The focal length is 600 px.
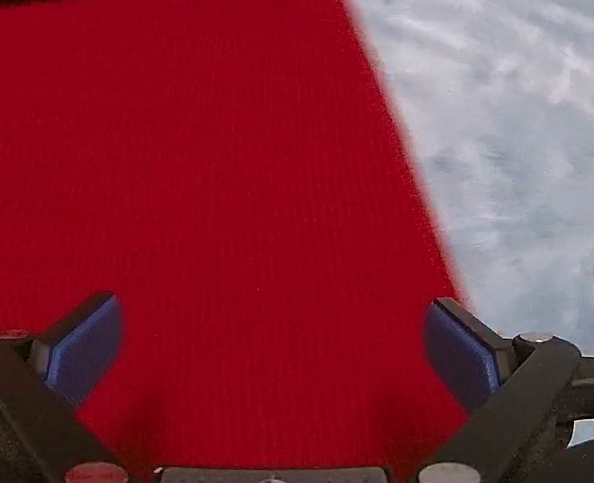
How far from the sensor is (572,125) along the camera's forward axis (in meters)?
0.29

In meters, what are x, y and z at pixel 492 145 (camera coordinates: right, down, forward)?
(0.098, -0.046, 0.287)

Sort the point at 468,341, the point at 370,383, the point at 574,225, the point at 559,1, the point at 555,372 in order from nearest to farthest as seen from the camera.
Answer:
1. the point at 555,372
2. the point at 468,341
3. the point at 370,383
4. the point at 574,225
5. the point at 559,1

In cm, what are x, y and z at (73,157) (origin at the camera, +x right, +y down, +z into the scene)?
(-10.8, -3.9, 27.3)

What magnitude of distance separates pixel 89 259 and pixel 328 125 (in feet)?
0.41

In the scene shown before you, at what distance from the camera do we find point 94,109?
286mm

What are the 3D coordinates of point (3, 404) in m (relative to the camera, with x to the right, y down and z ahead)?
(-0.040, 0.023, 0.073)

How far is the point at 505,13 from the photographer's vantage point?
33.6 cm

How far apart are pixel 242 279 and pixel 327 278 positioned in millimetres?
34

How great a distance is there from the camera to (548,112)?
0.30 m

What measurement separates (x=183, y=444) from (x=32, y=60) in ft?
0.74

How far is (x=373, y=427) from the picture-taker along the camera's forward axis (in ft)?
0.70

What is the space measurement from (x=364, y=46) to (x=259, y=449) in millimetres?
204

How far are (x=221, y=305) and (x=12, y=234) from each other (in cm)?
10.4

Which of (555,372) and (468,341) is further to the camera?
(468,341)

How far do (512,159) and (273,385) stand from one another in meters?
0.16

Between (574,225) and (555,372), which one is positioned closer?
(555,372)

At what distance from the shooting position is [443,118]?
11.56 inches

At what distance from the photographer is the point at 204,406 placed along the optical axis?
21.9 centimetres

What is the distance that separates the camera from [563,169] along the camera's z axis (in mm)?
281

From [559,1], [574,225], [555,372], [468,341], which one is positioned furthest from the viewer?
[559,1]

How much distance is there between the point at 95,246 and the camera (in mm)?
251

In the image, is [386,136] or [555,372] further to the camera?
[386,136]
